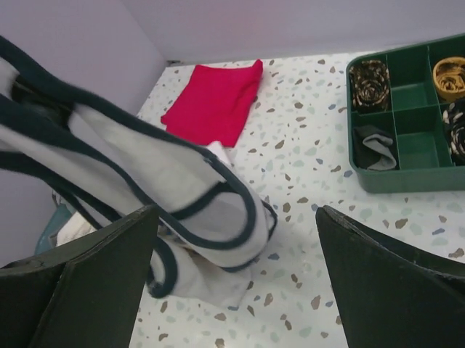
Operator: Looking at this image, is the gripper to the left of the green compartmented tray at (425,170)? True or false?
Robot: true
Operator: Is the straight-line distance from the robot's fingertips to the fabric at (373,144) more than 0.6 metres? True or false?
Robot: false
Operator: Would the fingertips go beyond being level with the green compartmented tray at (425,170) if the gripper moved 0.079 metres the way it points? True or false?
Robot: false
